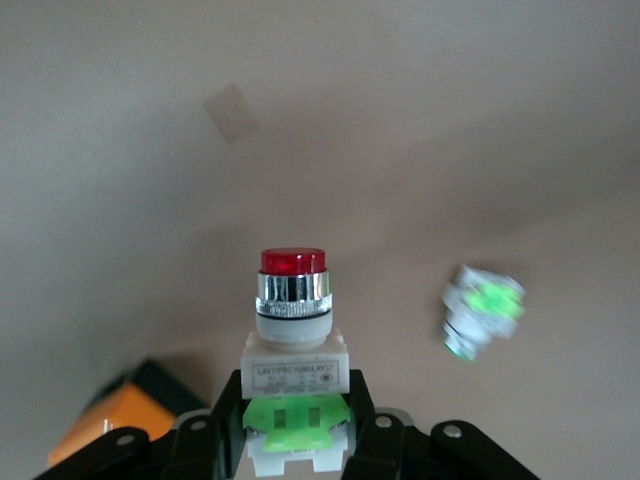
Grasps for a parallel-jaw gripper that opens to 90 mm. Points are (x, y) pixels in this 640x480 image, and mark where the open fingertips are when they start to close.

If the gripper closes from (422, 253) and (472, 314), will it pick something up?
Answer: No

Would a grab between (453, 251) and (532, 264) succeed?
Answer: No

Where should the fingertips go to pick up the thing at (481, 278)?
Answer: [[421, 297], [517, 318]]

